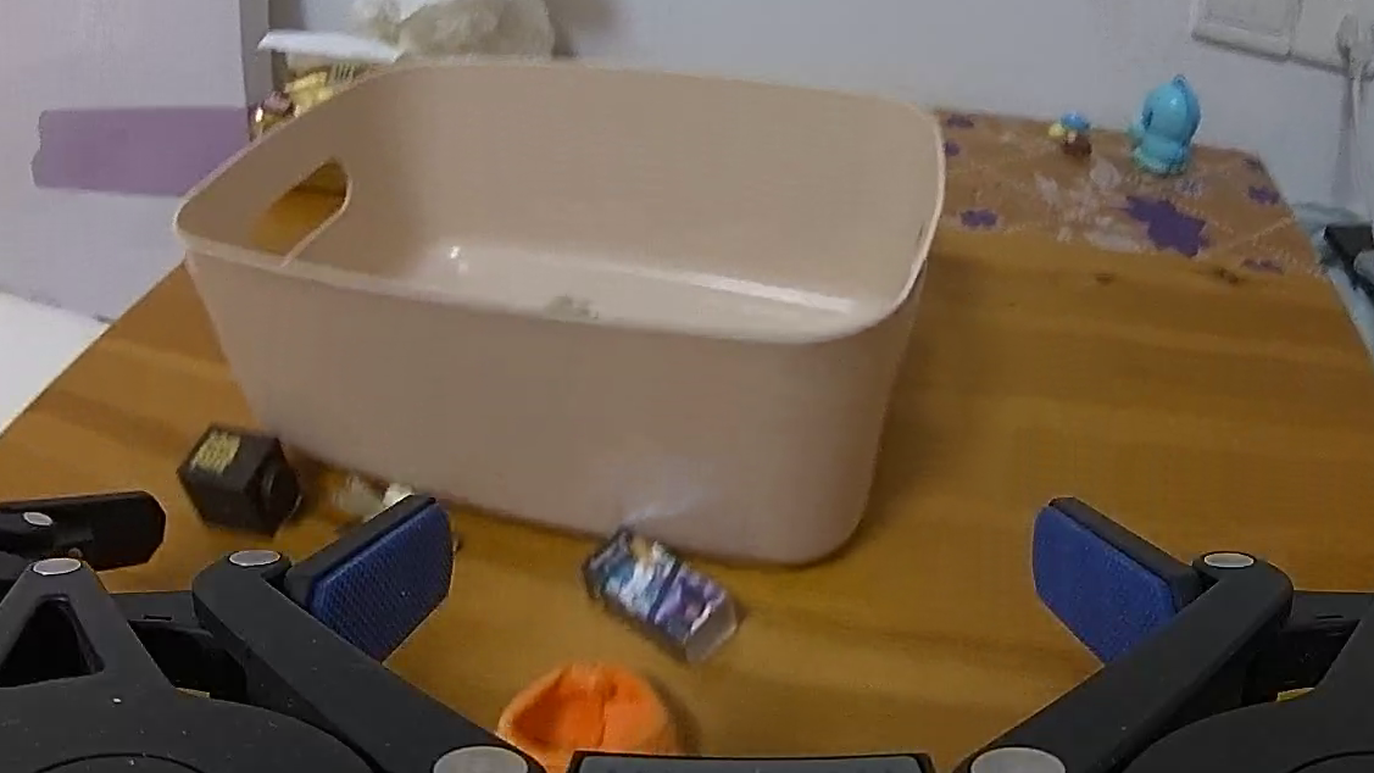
Query: Checking: how far is the blue printed packet from my camera right now?
Result: Around 11.6 inches.
Query: What depth does the camera see the blue figurine at?
Result: Around 24.0 inches.
Query: How far is the blue figurine at pixel column 1164, row 128 from the small black box at pixel column 233, row 474?
Result: Around 24.2 inches.
Query: Okay, and how long is the blue printed packet?
Result: Around 2.2 inches.
